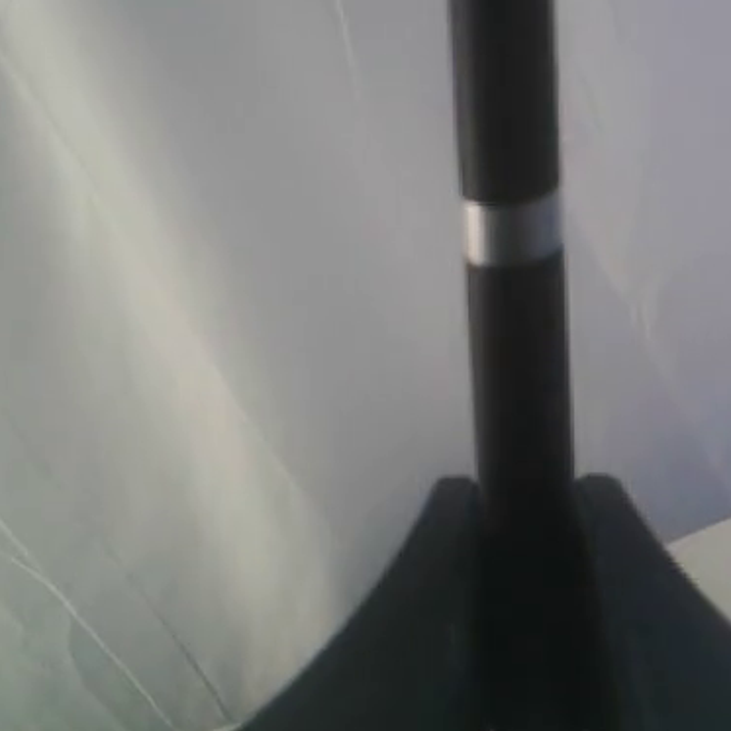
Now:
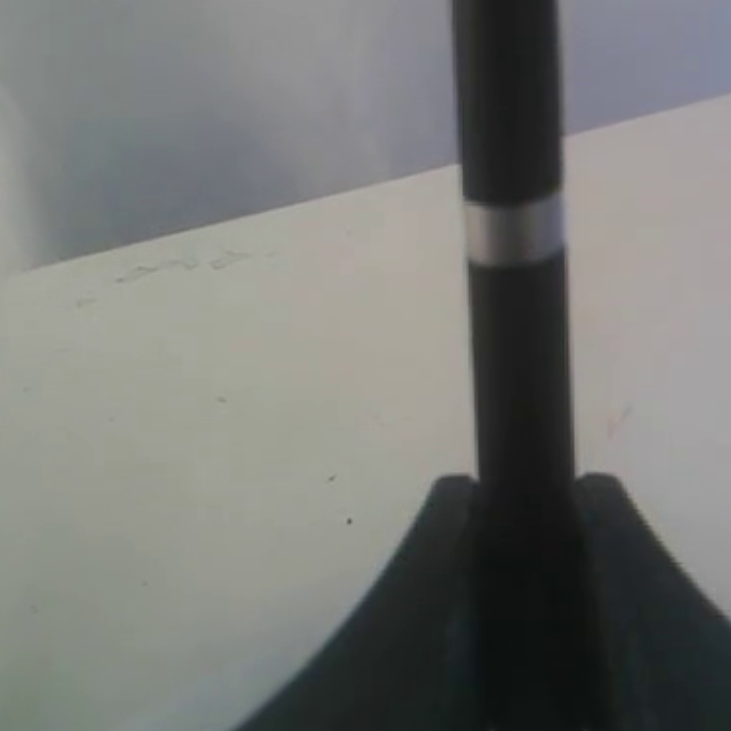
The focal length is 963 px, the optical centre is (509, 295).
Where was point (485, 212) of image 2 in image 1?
moved
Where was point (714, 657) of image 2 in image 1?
on the gripper
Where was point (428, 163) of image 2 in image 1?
[673, 526]
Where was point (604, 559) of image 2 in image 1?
on the gripper
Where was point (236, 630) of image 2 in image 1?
out of view
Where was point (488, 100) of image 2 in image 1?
moved
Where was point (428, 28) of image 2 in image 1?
[655, 412]
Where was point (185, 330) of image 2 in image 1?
hidden
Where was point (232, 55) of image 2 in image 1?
hidden
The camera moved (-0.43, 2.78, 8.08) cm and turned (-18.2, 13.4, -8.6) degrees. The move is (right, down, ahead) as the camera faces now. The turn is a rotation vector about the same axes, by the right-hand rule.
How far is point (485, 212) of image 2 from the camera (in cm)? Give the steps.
Same point in image 1: it moved, so can't triangulate
Depth ≈ 9.0 cm
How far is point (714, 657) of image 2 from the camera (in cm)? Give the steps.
Same point in image 1: it moves with the camera, so can't triangulate
Depth ≈ 7.7 cm
